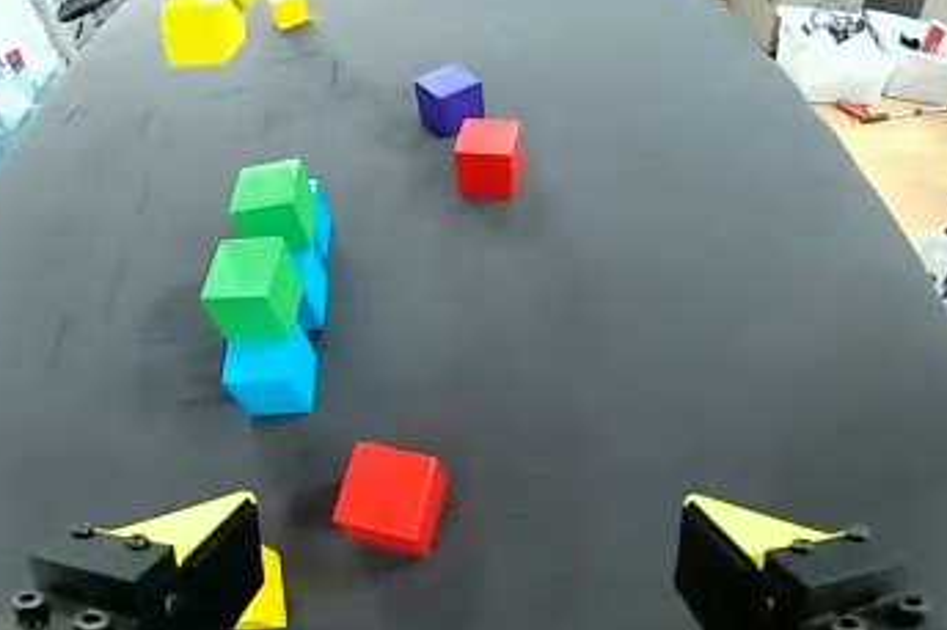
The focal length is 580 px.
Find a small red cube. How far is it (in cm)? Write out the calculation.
Pixel: (485, 149)
Endpoints: (488, 119), (488, 196)
Span in pixels = 196 - 119 = 77 px
Physical span ~ 4.2 cm
Depth = focal length * physical span / span in pixels = 580 * 4.2 / 77 = 31.6 cm
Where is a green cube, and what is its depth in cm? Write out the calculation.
Pixel: (254, 279)
Endpoints: (251, 240), (251, 339)
Span in pixels = 339 - 240 = 99 px
Physical span ~ 3.9 cm
Depth = focal length * physical span / span in pixels = 580 * 3.9 / 99 = 22.8 cm
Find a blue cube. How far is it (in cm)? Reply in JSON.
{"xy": [271, 375], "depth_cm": 21.9}
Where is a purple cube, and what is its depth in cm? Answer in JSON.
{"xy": [450, 94], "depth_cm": 32.5}
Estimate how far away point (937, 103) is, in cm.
158.2
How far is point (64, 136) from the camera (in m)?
0.419
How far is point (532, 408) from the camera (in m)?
0.233
